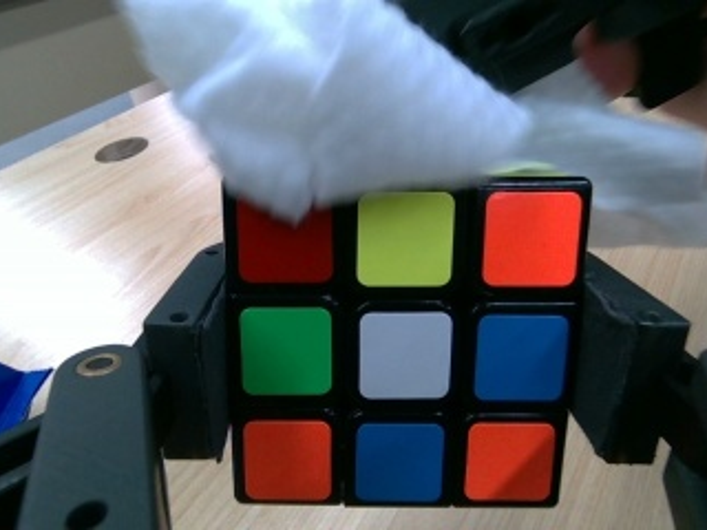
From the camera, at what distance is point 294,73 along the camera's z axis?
3.17 inches

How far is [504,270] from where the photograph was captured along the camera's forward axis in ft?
0.26

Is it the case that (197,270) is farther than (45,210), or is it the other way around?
(45,210)

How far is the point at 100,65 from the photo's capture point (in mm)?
1527

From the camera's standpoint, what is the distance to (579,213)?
0.260ft

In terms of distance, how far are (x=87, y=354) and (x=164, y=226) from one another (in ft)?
0.90

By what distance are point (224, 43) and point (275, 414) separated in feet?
0.21

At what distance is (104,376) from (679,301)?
9.78 inches

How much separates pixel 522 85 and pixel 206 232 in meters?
0.26

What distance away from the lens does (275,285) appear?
0.08 meters

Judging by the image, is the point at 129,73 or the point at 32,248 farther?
the point at 129,73

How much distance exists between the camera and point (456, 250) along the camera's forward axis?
0.08 metres

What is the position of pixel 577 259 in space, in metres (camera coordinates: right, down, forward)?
(0.037, -0.001, 0.081)

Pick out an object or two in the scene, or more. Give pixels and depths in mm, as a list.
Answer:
- wipe (347, 93): 82 mm
- colour-tiled puzzle cube (405, 350): 82 mm

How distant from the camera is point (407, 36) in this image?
3.16 inches

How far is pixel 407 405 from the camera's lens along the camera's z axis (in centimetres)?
8.3

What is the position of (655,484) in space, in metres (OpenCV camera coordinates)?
(0.103, 0.075, 0.166)

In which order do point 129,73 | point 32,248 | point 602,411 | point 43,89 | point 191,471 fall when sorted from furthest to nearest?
point 129,73
point 43,89
point 32,248
point 191,471
point 602,411
